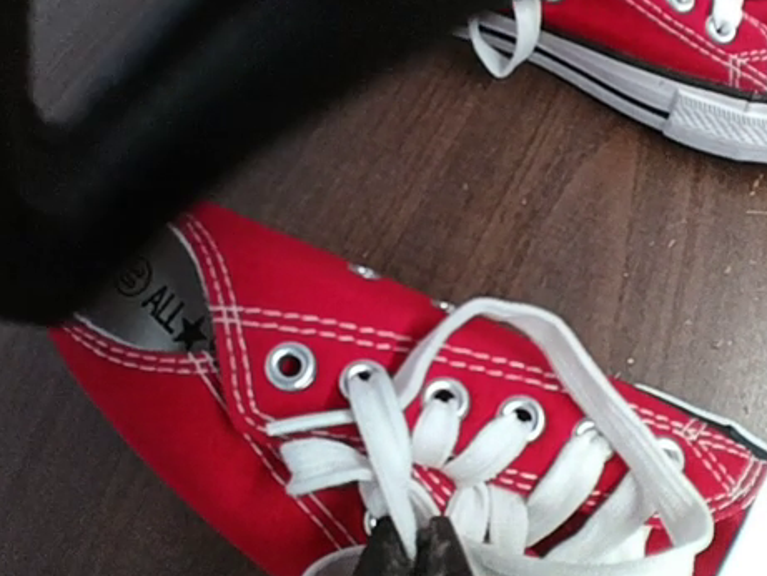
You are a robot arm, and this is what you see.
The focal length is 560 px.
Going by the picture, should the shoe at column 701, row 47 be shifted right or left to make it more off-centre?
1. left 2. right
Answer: 2
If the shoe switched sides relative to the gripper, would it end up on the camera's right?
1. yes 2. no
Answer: 2
